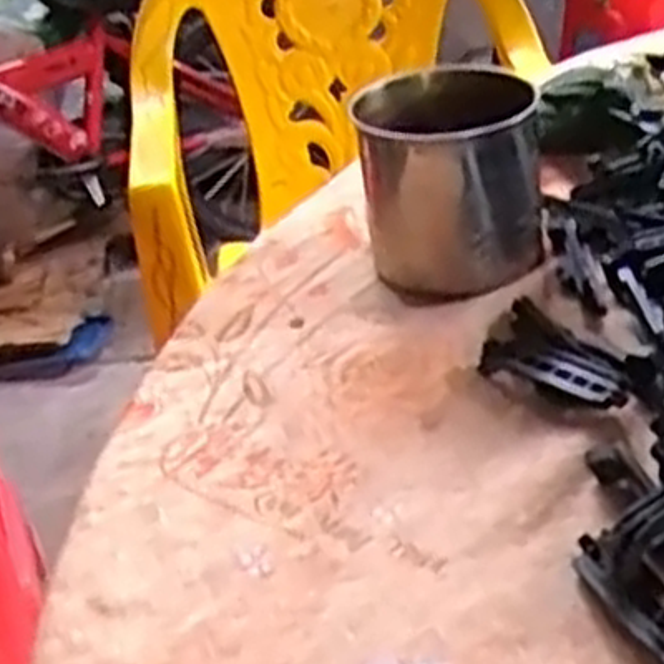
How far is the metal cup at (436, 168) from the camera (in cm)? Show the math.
Edge pixels: (450, 64), (451, 301)
Actual size ≈ 12.5 cm
Apparent size = √((451 - 450)² + (301 - 64)²) = 237 px
Focal length ≈ 1190 px
Depth = focal length · actual size / apparent size = 1190 · 12.5 / 237 = 62.8 cm
